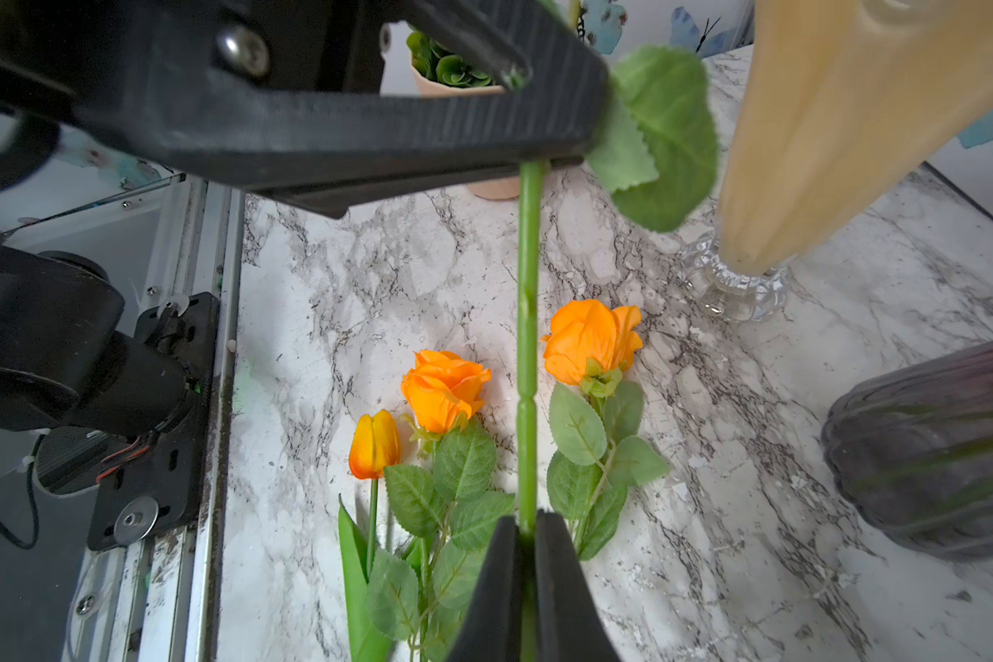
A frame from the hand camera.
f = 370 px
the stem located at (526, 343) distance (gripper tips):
0.049m
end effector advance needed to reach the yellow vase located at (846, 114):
0.123m
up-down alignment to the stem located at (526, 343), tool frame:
up 0.049m
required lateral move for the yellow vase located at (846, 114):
right
